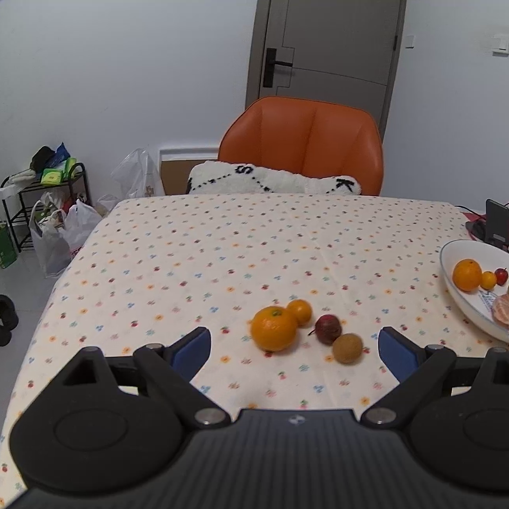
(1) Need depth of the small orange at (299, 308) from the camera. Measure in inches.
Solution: The distance between the lens and the small orange at (299, 308) is 10.3 in.
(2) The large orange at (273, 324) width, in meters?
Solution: To grasp the large orange at (273, 324), the gripper must open about 0.038 m.
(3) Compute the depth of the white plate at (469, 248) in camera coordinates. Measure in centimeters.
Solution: The z-distance from the camera to the white plate at (469, 248) is 37.4 cm.
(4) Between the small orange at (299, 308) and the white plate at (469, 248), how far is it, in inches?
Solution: The distance of the white plate at (469, 248) from the small orange at (299, 308) is about 11.1 in.
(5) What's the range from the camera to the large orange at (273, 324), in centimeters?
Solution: Looking through the camera, the large orange at (273, 324) is about 22.7 cm away.
